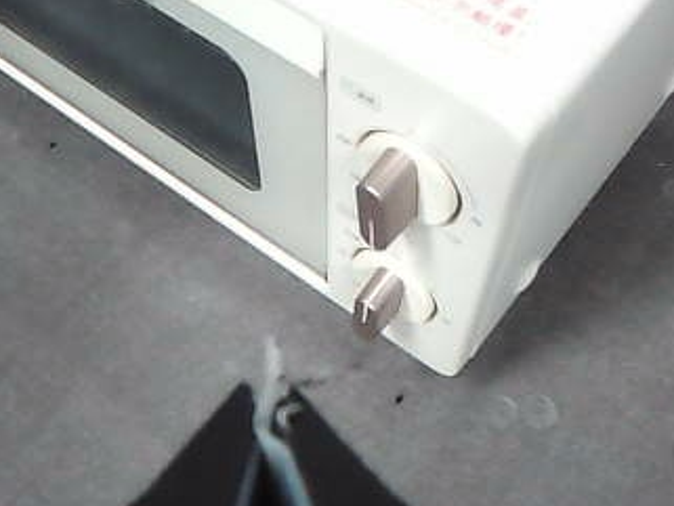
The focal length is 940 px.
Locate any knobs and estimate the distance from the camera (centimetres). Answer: (389, 196), 27.1 cm
